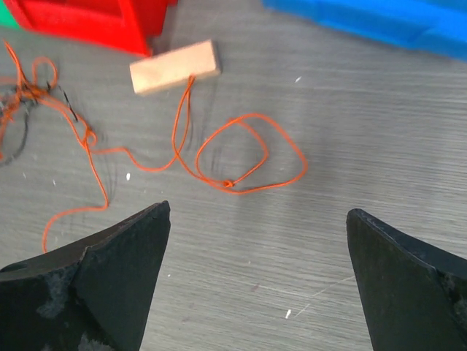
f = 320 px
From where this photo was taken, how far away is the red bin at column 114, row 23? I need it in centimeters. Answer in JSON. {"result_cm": 23.6}
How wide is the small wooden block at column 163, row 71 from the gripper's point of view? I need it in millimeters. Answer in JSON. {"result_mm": 28}
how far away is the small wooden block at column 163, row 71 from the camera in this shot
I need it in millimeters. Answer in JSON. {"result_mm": 262}
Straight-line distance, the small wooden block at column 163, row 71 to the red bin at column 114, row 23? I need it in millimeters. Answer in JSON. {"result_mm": 48}
